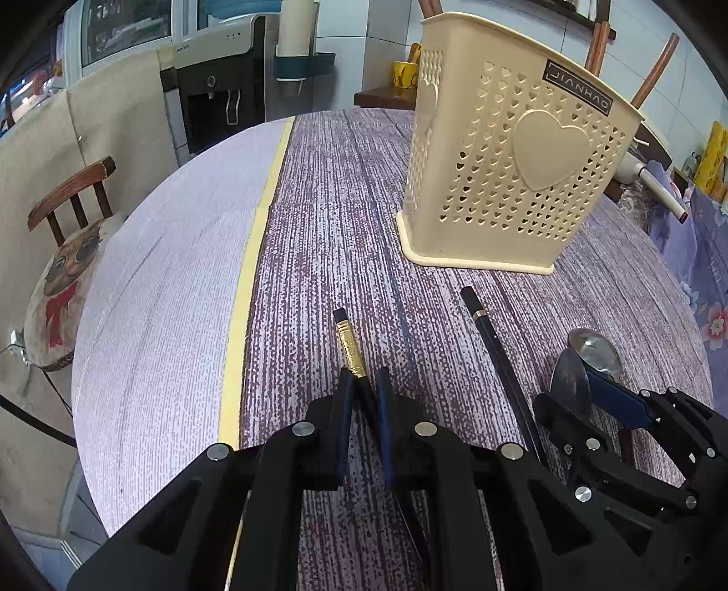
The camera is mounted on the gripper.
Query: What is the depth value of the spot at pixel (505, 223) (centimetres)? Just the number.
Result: 15.5
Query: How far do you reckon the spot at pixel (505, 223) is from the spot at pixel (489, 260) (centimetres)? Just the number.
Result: 3.4
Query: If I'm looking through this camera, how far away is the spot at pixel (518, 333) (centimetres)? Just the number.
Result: 15.3
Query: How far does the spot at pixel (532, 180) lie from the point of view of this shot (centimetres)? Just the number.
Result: 12.5
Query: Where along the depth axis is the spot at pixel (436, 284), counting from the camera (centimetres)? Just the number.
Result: 17.1
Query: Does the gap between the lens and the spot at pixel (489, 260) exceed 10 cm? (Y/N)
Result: Y
